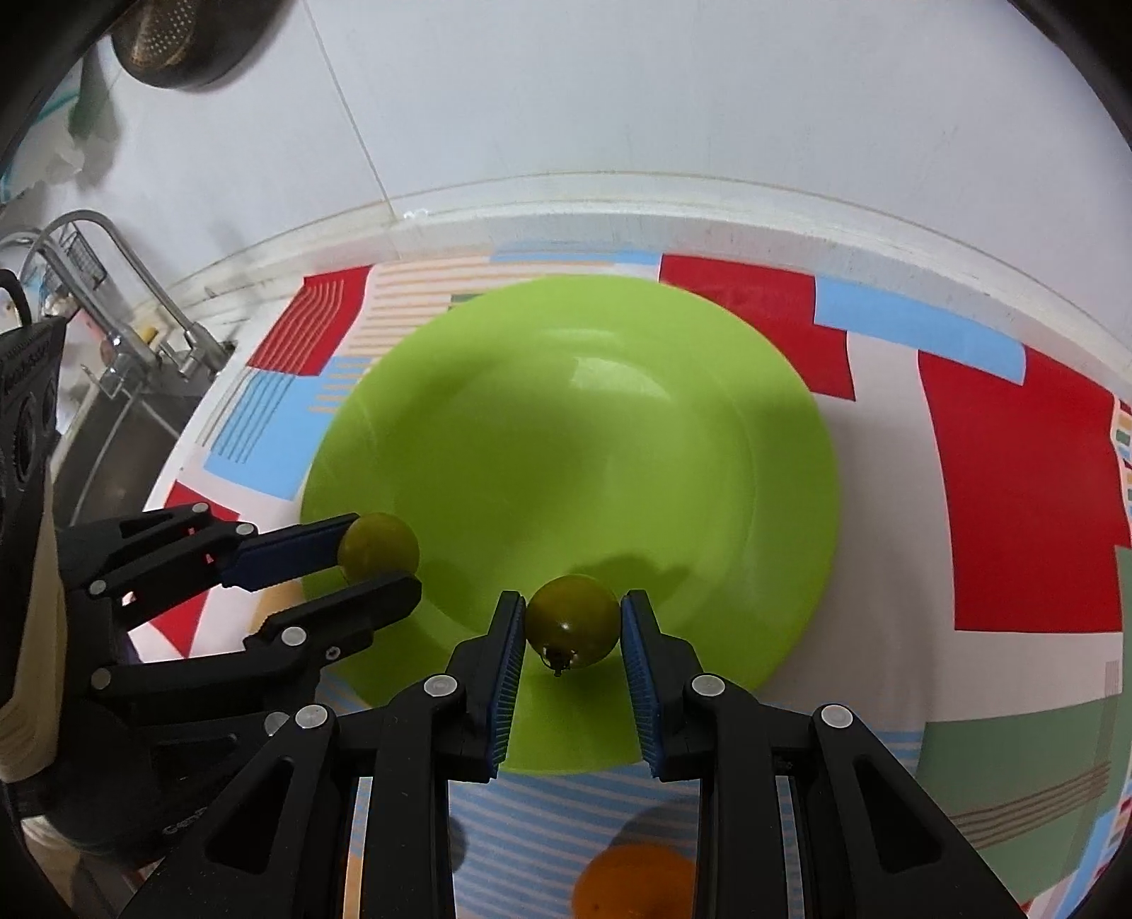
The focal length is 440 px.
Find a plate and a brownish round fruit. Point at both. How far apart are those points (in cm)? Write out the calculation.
Plate: at (619, 432), depth ≈ 17.6 cm
Brownish round fruit: at (572, 620), depth ≈ 11.1 cm
Offset across the image ≈ 6.1 cm
Depth offset = 17.6 - 11.1 = 6.5 cm
Straight-line distance = √(offset across the image² + depth offset²) = √(6.1² + 6.5²) = 8.9 cm
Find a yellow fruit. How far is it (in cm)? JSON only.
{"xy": [379, 543], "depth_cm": 13.6}
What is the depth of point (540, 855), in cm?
10.8
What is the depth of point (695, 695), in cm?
7.4
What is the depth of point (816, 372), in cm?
18.2
